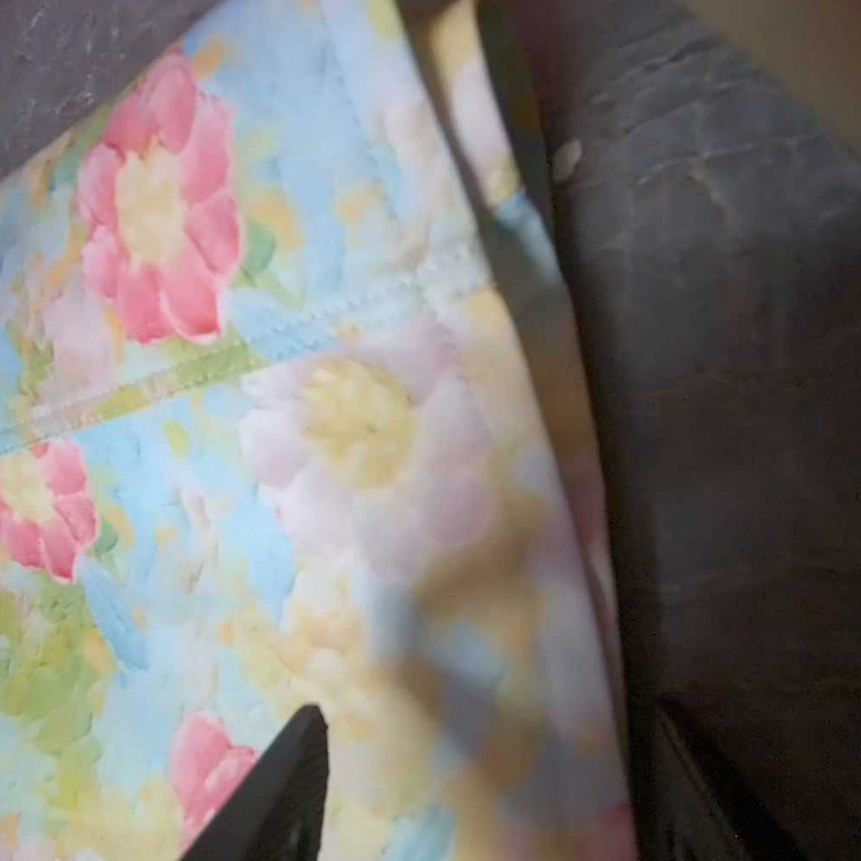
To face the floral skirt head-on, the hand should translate 6.2 cm to the left and 2.2 cm up.
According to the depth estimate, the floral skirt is 12.1 cm from the camera.
